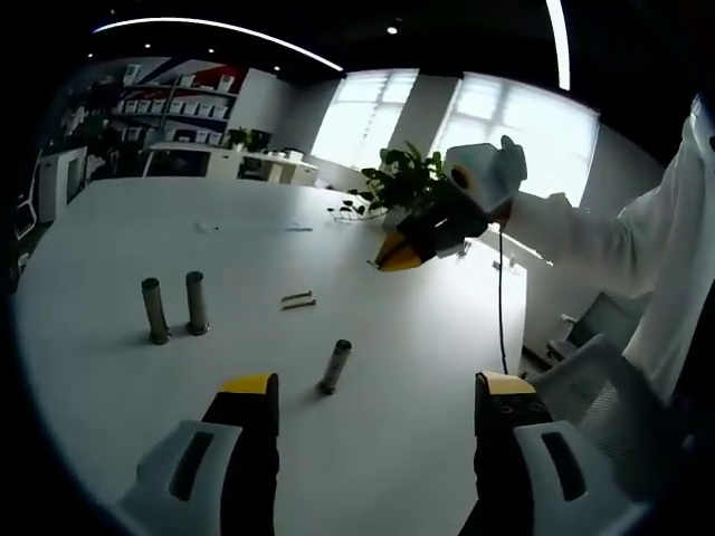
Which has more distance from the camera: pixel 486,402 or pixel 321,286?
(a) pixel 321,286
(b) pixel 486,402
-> a
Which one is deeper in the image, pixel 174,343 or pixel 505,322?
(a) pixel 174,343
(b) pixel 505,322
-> b
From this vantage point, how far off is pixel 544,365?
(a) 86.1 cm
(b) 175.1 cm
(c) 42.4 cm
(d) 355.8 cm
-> b
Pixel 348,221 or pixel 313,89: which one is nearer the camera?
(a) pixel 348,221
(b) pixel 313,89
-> a
